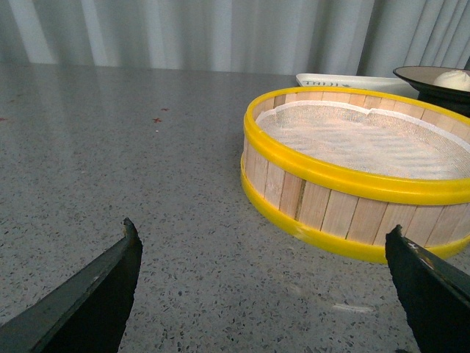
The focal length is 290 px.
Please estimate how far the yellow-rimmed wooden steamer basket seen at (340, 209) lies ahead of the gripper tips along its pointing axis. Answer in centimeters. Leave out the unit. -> 8.2
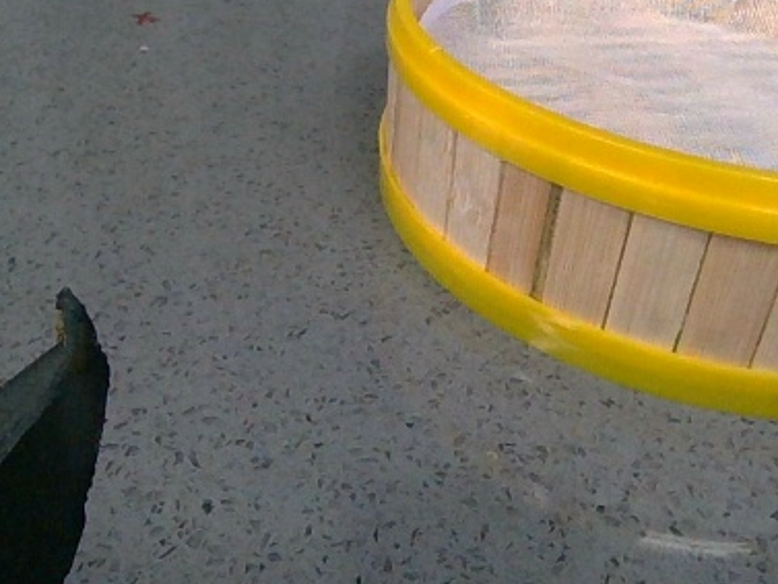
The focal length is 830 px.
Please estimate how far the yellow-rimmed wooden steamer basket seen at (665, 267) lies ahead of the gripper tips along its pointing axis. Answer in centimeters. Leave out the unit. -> 8.1
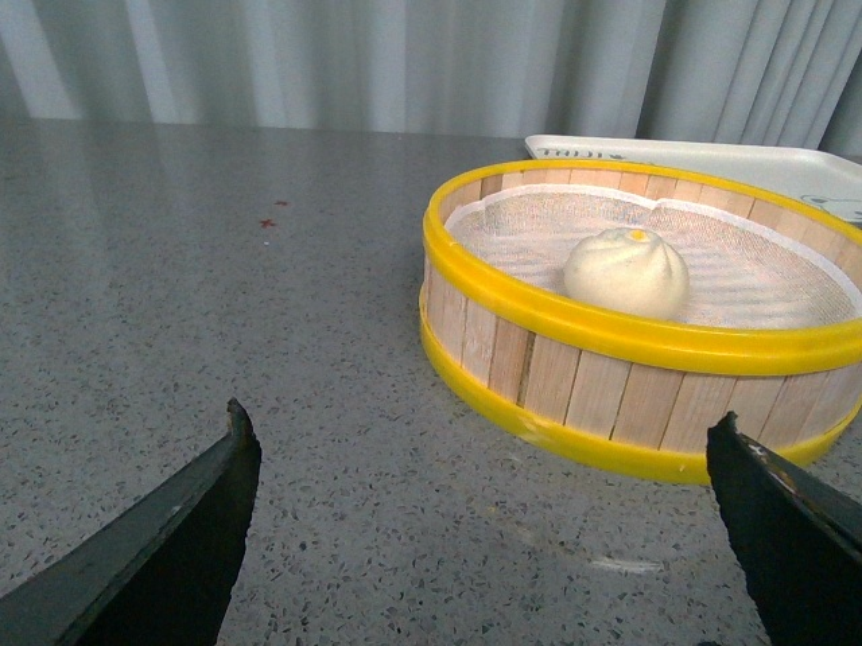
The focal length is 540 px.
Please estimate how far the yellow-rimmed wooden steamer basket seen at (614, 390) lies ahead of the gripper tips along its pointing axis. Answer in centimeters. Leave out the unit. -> 7.9
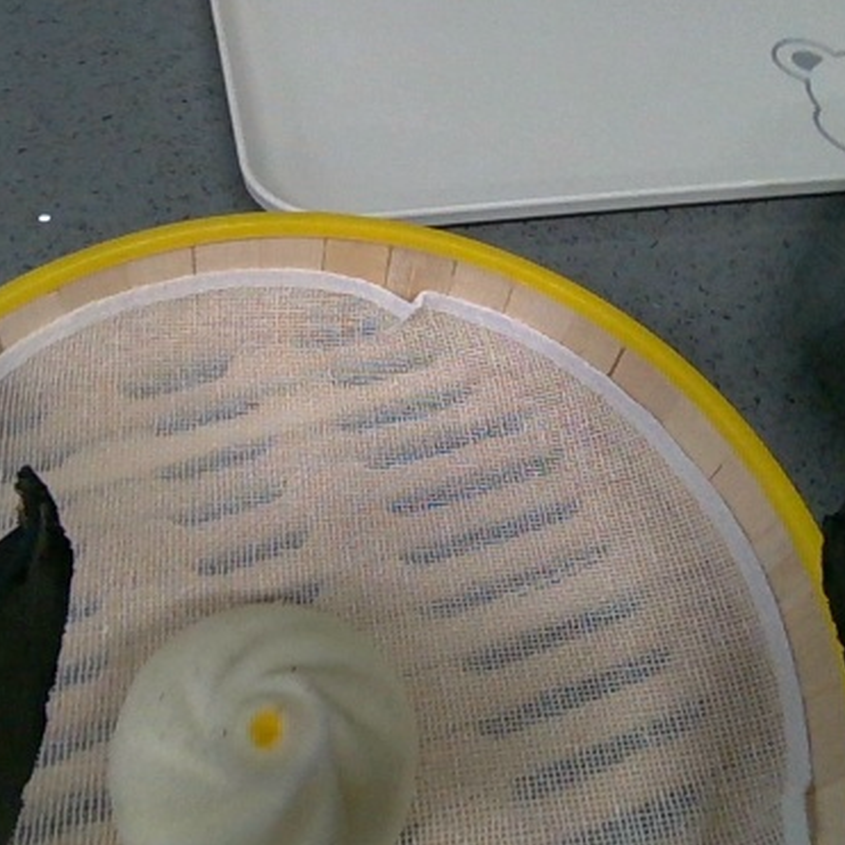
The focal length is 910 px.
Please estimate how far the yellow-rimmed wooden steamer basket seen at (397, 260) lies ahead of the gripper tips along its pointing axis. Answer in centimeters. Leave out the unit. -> 14.5
